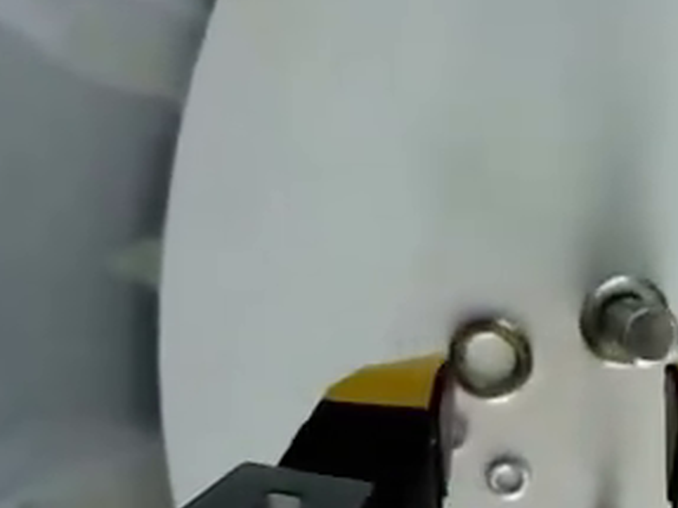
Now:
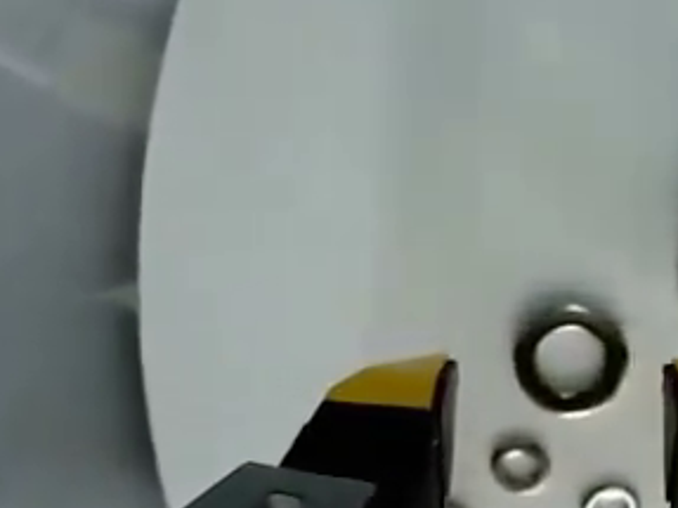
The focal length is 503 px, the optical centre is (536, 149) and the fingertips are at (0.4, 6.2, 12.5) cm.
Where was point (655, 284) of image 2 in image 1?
[559, 314]
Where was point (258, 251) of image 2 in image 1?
[266, 254]
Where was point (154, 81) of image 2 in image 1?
[186, 88]
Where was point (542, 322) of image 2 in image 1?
[468, 330]
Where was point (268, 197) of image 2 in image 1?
[277, 208]
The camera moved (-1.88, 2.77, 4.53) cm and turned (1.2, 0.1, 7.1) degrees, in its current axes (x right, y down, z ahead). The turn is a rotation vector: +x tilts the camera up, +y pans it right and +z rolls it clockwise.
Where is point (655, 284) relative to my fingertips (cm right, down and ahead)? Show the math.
Same point in image 1: (559, 314)
Lens distortion: small
With the camera's turn undone = (559, 314) rotated by (-1.2, -0.1, -7.1) degrees = (579, 322)
Parallax in x = 579 − 655 = -76 px
Pixels from centre = 579 − 536 = 43 px
Depth = (focal length × move right − pixels from centre × move ahead) ÷ parallax = (503 × (-1.88) − 43 × 4.53) ÷ (-76) = (-945.64 − 194.79) ÷ (-76) = -1140.43 ÷ (-76) = 15.0 cm
Right of the camera ≈ 3.7 cm
Down from the camera ≈ 4.2 cm
Offset = (right, down, depth) − fingertips = (3.7, 4.2, 15.0) − (0.4, 6.2, 12.5) = (3.3, -2.0, 2.5) cm
Would closing now pinch that exact spot? no
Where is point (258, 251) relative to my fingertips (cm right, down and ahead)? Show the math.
Same point in image 1: (266, 254)
Lens distortion: too large to triangulate
Depth by eye ≈ 16.1 cm
Right of the camera ≈ -10.2 cm
Down from the camera ≈ 3.7 cm
Offset = (right, down, depth) − fingertips = (-10.2, 3.7, 16.1) − (0.4, 6.2, 12.5) = (-10.6, -2.5, 3.6) cm
Would closing now pinch that exact spot? no
